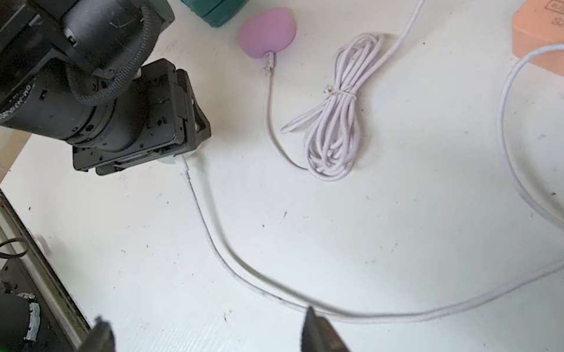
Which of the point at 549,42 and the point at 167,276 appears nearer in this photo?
the point at 549,42

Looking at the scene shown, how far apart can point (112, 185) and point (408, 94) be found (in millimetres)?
322

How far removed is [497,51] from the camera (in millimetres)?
304

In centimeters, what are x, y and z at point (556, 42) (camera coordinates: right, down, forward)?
(15.6, -7.5, 25.9)

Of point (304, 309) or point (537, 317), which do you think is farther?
point (304, 309)

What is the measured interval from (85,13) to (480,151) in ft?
0.85

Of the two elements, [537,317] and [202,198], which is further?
[202,198]

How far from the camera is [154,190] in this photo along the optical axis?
405 millimetres

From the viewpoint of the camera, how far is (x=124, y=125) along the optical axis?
0.28 m

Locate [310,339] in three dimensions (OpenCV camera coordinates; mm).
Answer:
(5, 34, 98)

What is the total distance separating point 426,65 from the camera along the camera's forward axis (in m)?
0.32

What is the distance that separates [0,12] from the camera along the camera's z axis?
0.581ft

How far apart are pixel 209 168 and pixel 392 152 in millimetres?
165

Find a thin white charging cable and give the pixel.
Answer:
(230,269)

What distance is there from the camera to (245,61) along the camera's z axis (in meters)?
0.41

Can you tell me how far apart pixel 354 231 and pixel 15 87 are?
241 mm

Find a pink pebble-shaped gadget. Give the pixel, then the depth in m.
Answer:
(267, 34), 0.411 m

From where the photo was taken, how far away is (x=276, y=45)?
0.40 meters

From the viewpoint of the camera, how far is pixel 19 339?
37.7 centimetres
